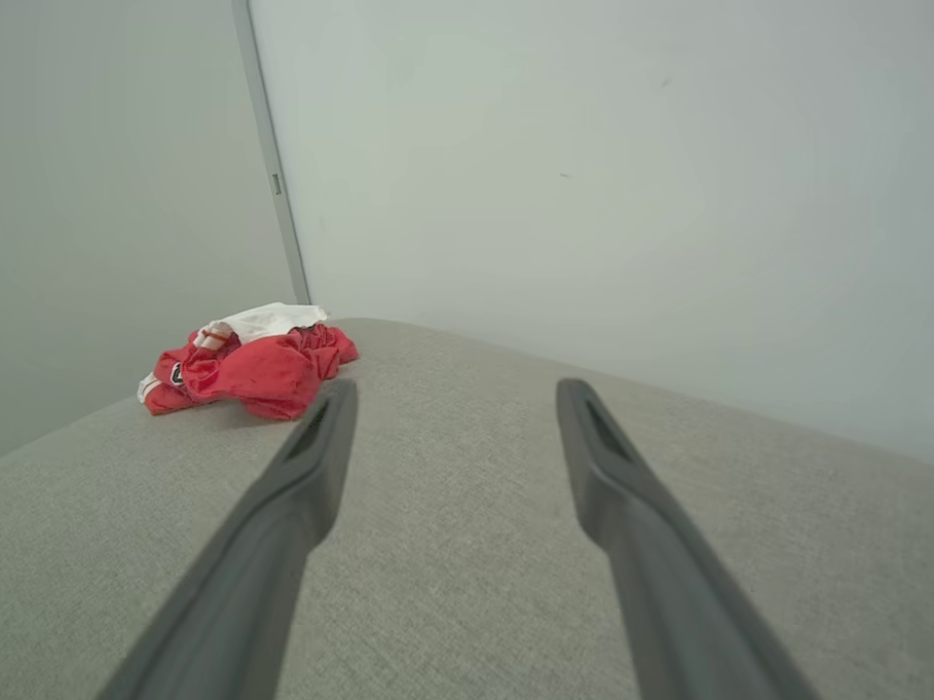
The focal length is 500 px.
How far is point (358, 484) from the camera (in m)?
0.335
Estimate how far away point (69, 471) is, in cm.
39.4
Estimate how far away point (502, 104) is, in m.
0.611
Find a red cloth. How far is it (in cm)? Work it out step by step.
Pixel: (270, 371)
Opposite edges: (159, 381), (337, 369)
Size in pixels = sqrt((337 - 159)^2 + (381 - 369)^2) = 178 px
Physical size ≈ 15.5 cm
Depth = focal length * physical size / size in pixels = 500 * 15.5 / 178 = 43.5 cm
